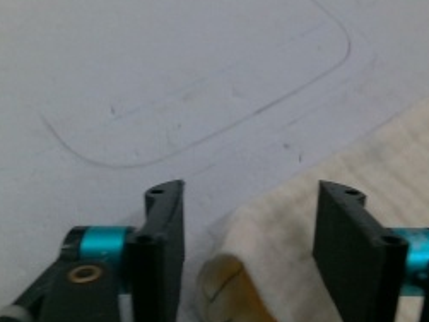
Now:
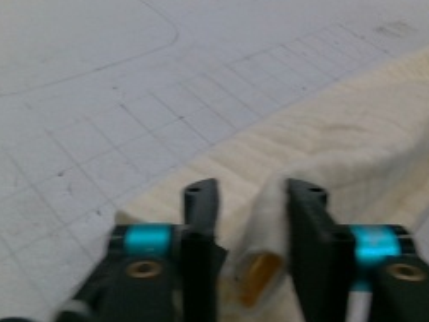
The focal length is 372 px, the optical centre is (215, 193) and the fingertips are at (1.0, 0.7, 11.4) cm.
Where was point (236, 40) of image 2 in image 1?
out of view
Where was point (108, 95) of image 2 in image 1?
[280, 159]
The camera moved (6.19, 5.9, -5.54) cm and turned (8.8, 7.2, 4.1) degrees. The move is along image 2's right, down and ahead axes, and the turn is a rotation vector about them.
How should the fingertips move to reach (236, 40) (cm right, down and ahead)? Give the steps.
In image 1: out of view, so can't triangulate
Depth by eye ≈ 25.7 cm
Right of the camera = (x − centre x) × depth / focal length = (236 − 215) × 25.7 / 372 = 1.5 cm
Down from the camera = (y − centre y) × depth / focal length = (40 − 193) × 25.7 / 372 = -10.6 cm
From the fingertips = (right, down, depth) − fingertips = (1.5, -10.6, 25.7) − (1.0, 0.7, 11.4) = (0.5, -11.3, 14.3) cm
Between the fingers? no
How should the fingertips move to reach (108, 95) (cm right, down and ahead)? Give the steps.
In image 1: (280, 159)
Lens distortion: small
Corrected for the turn = (280, 159) rotated by (-8.8, -7.2, -4.1) degrees = (232, 214)
Parallax in x = 232 − 108 = 124 px
Pixels from centre = 232 − 215 = 17 px
Depth = (focal length × move right − pixels from centre × move ahead) / parallax = (372 × 6.19 − 17 × (-5.54)) / 124 = (2302.68 − (-94.18)) / 124 = 2396.86 / 124 = 19.3 cm
Right of the camera = (x − centre x) × depth / focal length = (108 − 215) × 19.3 / 372 = -5.6 cm
Down from the camera = (y − centre y) × depth / focal length = (95 − 193) × 19.3 / 372 = -5.1 cm
From the fingertips = (right, down, depth) − fingertips = (-5.6, -5.1, 19.3) − (1.0, 0.7, 11.4) = (-6.6, -5.8, 7.9) cm
Between the fingers? no
